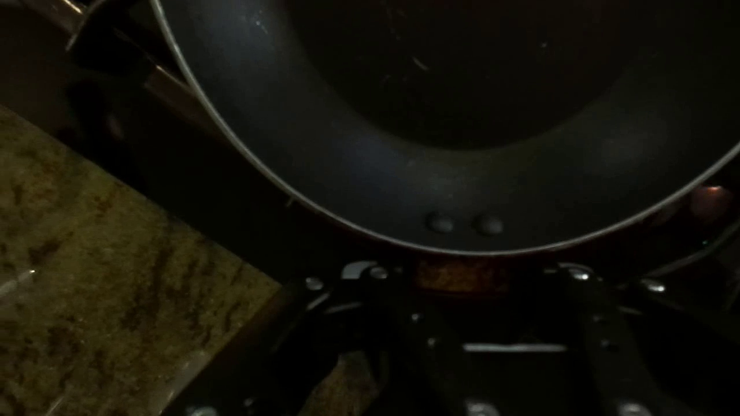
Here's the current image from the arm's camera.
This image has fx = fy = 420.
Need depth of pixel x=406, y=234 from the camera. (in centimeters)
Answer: The distance from the camera to pixel x=406, y=234 is 13.8 centimeters.
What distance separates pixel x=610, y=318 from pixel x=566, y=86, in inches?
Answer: Measured in 3D, the distance from pixel x=610, y=318 to pixel x=566, y=86 is 3.8 inches.
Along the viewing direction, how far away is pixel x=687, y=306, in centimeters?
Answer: The estimated depth of pixel x=687, y=306 from the camera is 10.9 centimeters.
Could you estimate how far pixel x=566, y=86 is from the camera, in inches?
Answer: From the viewpoint of this photo, pixel x=566, y=86 is 6.3 inches away.
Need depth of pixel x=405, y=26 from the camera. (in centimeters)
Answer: The camera sees pixel x=405, y=26 at a depth of 15.4 centimeters.
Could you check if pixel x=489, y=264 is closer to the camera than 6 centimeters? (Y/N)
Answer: N
